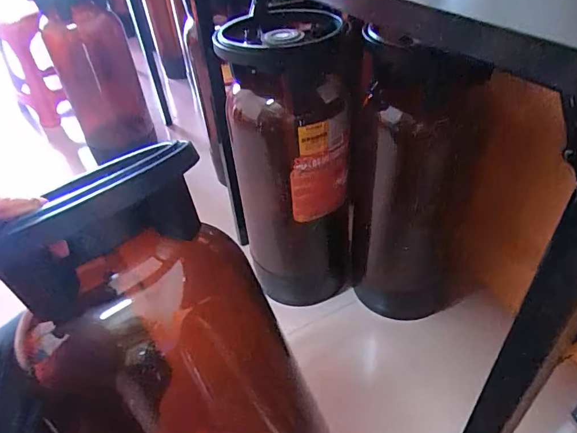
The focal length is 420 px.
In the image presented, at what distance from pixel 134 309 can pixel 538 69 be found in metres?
0.558

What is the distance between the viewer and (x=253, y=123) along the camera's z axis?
777mm

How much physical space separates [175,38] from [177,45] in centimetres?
3.2

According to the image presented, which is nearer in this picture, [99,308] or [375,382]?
[99,308]

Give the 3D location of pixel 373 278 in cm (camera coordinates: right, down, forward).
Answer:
(19.8, 14.4, 96.8)

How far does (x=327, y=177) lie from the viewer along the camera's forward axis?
76.1 centimetres

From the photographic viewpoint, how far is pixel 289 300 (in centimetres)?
101.9

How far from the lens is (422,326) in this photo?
90.6cm

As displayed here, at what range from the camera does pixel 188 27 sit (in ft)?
3.744

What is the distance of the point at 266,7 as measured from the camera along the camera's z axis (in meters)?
0.804

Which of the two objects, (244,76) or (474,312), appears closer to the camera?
(244,76)

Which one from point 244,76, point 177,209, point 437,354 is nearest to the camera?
point 177,209

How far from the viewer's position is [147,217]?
40.0cm

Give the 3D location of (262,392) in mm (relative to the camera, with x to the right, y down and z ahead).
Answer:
(-27, 186, 447)

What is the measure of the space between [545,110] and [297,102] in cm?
38.2

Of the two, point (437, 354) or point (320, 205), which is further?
point (437, 354)

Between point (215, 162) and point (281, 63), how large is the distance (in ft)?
2.459

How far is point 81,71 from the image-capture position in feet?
4.441

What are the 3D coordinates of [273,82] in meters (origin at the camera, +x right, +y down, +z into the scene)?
(-0.025, -0.225, 0.696)

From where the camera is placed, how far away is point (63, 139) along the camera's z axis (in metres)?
1.731

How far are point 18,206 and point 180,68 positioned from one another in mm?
1887

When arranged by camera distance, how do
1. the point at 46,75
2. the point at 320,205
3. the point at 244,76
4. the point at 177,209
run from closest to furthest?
the point at 177,209 < the point at 244,76 < the point at 320,205 < the point at 46,75

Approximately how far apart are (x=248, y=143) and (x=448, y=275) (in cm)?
51.4
